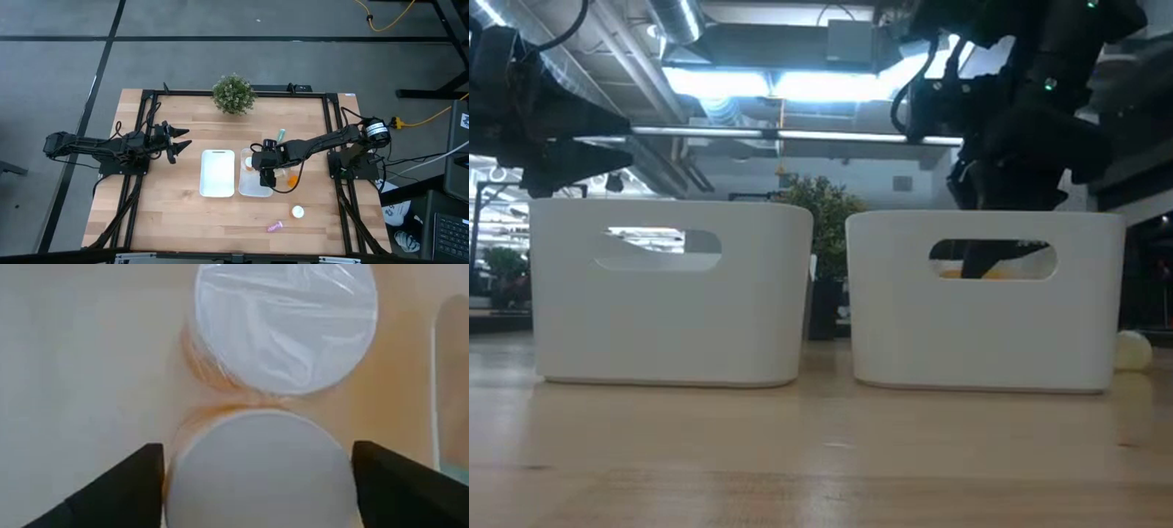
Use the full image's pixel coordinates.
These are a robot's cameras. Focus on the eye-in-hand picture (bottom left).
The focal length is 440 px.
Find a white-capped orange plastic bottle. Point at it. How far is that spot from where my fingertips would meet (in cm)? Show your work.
Where the fingertips would meet: pixel (265, 465), depth ≈ 10.9 cm
White-capped orange plastic bottle: pixel (257, 504), depth ≈ 9.2 cm
Forward = object depth - fingertip depth = 9.2 - 10.9 = -1.7 cm
Right of the fingertips ≈ -0.3 cm
Down from the fingertips ≈ 0.5 cm
Distance = √(forward² + right² + down²) = √((-1.7)² + (-0.3)² + 0.5²) = 1.8 cm
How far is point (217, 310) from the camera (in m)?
0.099
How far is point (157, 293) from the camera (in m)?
0.166
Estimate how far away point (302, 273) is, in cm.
10.1
